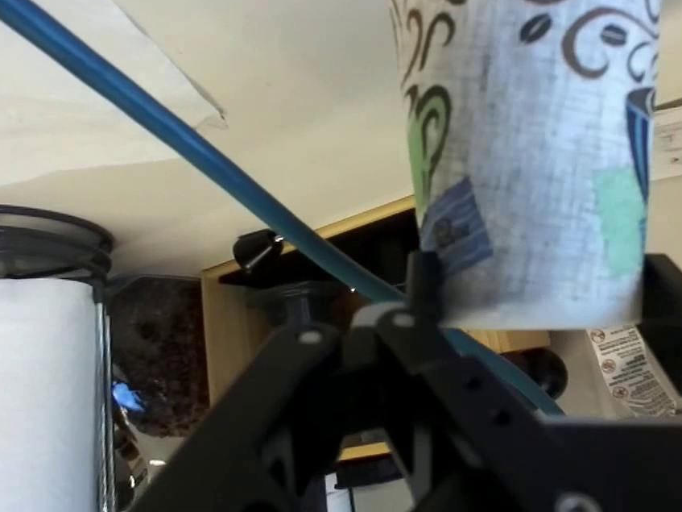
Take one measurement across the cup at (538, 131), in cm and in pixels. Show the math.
True span: about 6.5 cm
Edges: (408, 131), (651, 131)
Apparent span = 651 - 408 = 243 px
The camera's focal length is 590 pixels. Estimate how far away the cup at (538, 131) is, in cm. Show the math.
Distance = focal length * true span / apparent span = 590 * 6.5 / 243 = 15.8 cm
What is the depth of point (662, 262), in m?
0.15
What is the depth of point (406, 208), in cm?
47.8
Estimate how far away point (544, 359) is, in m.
0.50
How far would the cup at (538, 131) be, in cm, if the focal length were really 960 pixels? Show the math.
Distance = focal length * true span / apparent span = 960 * 6.5 / 243 = 25.7 cm
